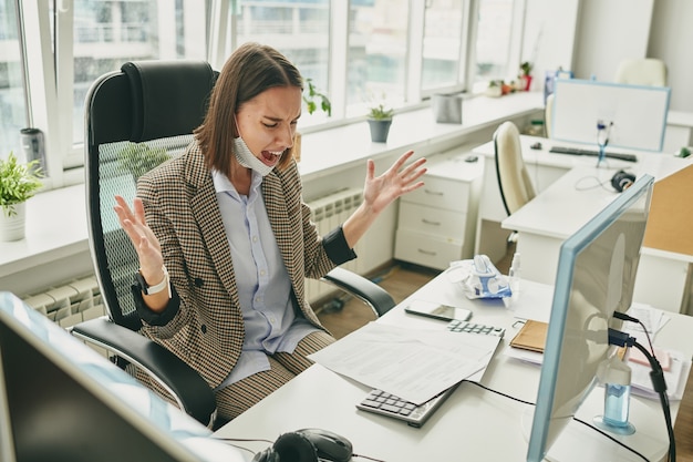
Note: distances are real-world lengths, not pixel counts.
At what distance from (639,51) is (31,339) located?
255 inches

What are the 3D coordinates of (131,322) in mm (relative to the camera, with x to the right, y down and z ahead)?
(-514, 219, 1639)

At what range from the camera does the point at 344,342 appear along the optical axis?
1.55 metres

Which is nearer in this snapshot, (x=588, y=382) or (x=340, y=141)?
(x=588, y=382)

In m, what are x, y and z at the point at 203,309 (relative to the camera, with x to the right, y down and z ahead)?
(-0.34, 0.19, 1.65)

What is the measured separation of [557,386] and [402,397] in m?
0.42

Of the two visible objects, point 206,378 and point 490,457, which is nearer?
point 490,457

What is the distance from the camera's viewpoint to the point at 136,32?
2.86 metres

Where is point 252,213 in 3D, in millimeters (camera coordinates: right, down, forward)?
(-238, -45, 1745)

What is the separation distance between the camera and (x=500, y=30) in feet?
20.8

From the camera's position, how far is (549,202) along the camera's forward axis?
2.99 metres

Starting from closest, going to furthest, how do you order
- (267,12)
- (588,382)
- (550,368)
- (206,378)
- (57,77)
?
(550,368)
(588,382)
(206,378)
(57,77)
(267,12)

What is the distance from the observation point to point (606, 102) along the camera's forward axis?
370 cm

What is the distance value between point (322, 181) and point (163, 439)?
9.68 ft

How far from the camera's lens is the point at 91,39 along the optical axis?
8.80 feet

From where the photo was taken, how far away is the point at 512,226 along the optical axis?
2.64 metres

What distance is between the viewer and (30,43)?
239cm

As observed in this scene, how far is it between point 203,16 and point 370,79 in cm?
166

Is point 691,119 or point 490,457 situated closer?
point 490,457

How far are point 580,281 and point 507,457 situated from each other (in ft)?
1.31

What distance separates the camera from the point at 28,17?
236 centimetres

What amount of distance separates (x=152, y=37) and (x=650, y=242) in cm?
215

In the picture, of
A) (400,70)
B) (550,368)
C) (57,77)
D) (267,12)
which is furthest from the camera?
(400,70)
